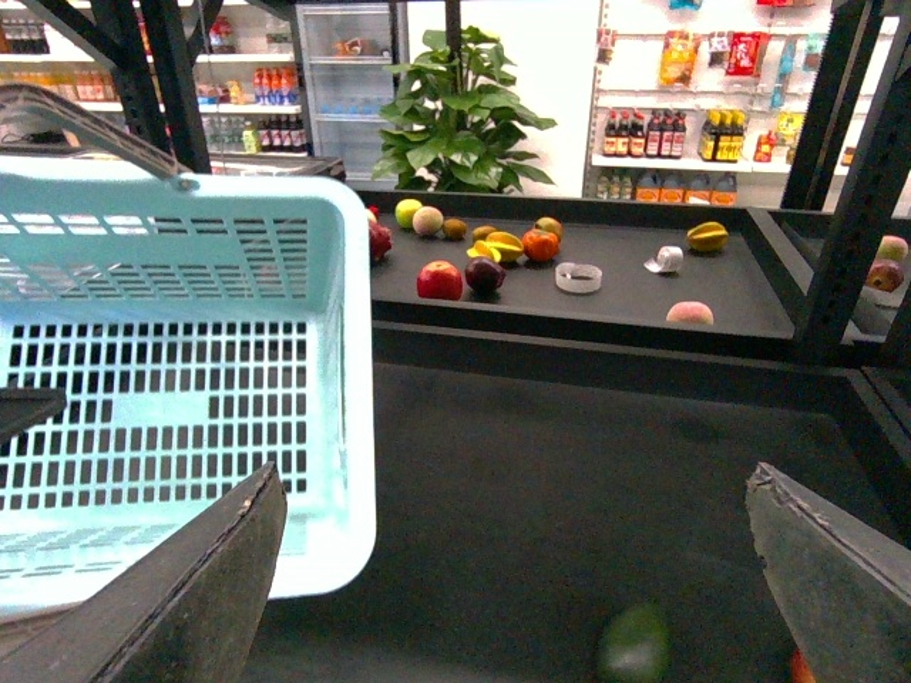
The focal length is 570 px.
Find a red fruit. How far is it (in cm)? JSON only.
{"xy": [437, 278], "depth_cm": 113.5}
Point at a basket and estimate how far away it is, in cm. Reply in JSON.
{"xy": [194, 306], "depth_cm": 49.5}
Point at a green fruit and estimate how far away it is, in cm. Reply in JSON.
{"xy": [406, 207], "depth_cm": 154.1}
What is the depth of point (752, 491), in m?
0.10
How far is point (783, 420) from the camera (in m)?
0.81
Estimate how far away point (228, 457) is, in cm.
50.5
